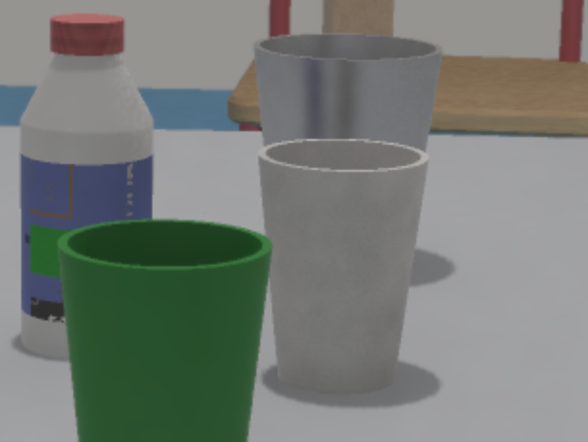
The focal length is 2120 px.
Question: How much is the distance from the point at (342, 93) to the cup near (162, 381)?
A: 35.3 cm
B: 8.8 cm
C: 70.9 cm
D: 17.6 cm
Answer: A

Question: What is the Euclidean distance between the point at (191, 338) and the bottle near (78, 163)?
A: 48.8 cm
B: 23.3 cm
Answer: B

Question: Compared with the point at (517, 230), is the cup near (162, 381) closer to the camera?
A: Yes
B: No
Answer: A

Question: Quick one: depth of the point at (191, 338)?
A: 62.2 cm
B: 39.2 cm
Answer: A

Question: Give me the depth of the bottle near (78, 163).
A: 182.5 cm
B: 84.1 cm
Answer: B

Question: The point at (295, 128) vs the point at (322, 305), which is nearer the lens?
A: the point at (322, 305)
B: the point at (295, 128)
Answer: A

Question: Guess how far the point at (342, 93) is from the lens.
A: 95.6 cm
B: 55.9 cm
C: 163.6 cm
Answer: A

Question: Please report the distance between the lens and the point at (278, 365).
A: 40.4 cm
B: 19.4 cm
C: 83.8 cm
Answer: C

